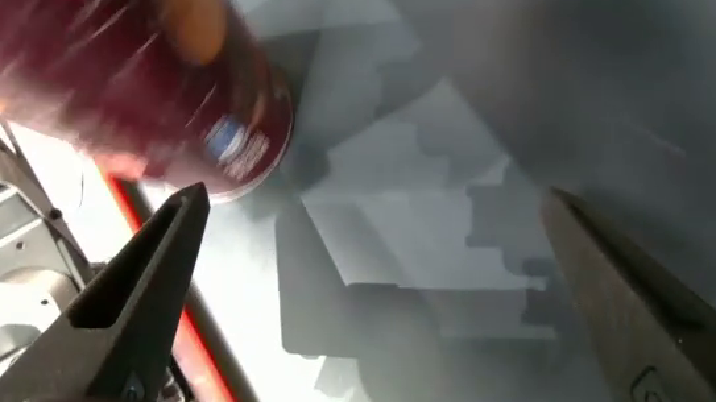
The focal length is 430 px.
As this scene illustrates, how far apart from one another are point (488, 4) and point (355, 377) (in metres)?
0.178

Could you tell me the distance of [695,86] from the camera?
7.40 inches

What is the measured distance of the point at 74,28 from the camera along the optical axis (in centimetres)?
7.8

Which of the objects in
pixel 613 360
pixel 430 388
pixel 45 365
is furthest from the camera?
pixel 430 388

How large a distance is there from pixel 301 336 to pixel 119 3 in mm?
132

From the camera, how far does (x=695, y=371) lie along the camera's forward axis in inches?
2.70

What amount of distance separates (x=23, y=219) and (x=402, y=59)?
13.96 inches

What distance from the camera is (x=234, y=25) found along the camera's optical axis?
0.445 feet

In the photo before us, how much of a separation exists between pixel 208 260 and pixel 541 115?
0.157 m

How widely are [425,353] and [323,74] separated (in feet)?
0.429

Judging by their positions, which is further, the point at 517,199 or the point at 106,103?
the point at 517,199

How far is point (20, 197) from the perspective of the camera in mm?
354

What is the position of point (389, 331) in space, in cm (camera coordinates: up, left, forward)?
(-5.2, -1.2, 17.0)

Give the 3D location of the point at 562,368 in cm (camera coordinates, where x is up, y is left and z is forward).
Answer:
(-6.4, -7.8, 16.3)

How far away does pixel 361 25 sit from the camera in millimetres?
206

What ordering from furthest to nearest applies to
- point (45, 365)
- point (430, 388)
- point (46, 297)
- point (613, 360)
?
point (46, 297) → point (430, 388) → point (613, 360) → point (45, 365)

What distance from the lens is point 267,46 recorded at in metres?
0.207

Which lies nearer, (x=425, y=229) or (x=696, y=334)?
(x=696, y=334)

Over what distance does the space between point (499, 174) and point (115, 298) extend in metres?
0.151

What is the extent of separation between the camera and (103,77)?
0.090 m

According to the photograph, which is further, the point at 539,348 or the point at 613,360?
the point at 539,348

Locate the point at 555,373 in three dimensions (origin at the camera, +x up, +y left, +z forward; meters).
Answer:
(-0.066, -0.075, 0.163)

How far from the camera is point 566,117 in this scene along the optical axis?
7.40 inches
